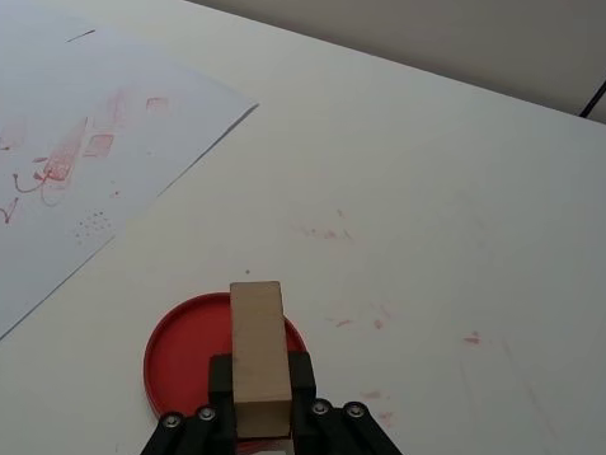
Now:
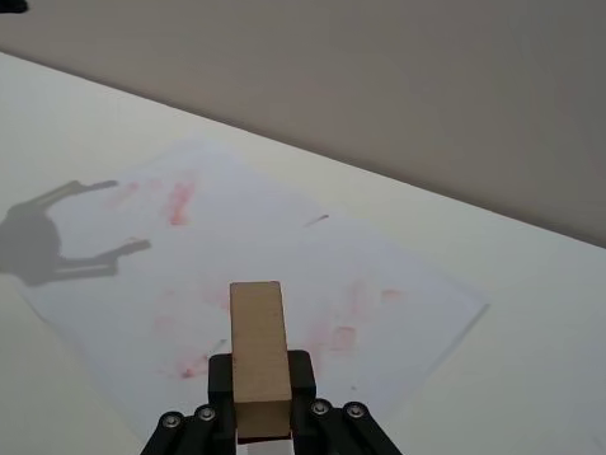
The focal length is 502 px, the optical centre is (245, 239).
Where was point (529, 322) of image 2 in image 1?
[287, 117]
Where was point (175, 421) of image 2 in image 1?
on the gripper
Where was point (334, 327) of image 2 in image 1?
[92, 136]
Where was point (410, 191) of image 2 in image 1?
[184, 4]
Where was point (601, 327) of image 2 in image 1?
[350, 116]
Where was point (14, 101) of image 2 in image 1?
out of view
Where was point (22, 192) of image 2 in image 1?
out of view
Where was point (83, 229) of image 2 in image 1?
out of view
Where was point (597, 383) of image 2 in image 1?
[341, 162]
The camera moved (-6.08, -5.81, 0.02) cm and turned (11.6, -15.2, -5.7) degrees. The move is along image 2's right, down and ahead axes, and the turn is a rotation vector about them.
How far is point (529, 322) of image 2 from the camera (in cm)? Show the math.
Same point in image 1: (287, 117)
Lens distortion: small
Without the rotation = (287, 117) rotated by (-11.6, 15.2, 5.7) degrees = (432, 229)
Parallax in x = 432 - 529 = -97 px
Pixels from centre = 432 - 245 = 187 px
Depth = (focal length × move right - pixels from centre × move ahead) / parallax = (502 × (-6.08) - 187 × 0.02) / (-97) = (-3052.16 - 3.74) / (-97) = -3055.9 / (-97) = 31.5 cm
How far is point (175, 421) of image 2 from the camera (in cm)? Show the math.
Same point in image 1: it moves with the camera, so can't triangulate
Depth by eye ≈ 14.4 cm
